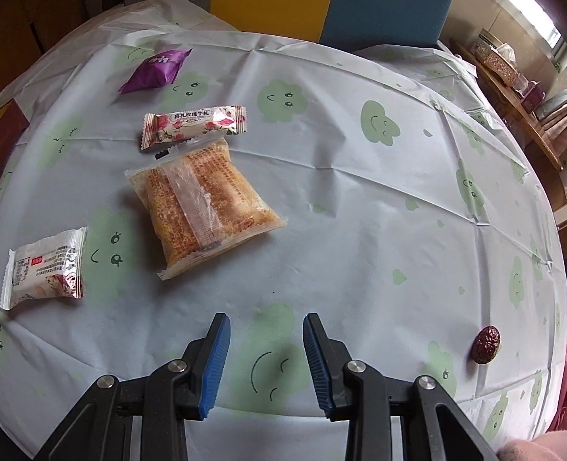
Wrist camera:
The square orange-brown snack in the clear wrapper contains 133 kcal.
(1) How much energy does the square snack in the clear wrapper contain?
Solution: The square snack contains 133 kcal.
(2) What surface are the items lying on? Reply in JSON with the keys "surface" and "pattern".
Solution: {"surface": "white tablecloth", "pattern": "green smiling faces"}
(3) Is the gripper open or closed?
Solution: Open
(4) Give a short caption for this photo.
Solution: Wrapped snacks on a patterned tablecloth
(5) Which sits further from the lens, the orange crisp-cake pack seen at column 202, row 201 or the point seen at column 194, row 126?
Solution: The point seen at column 194, row 126.
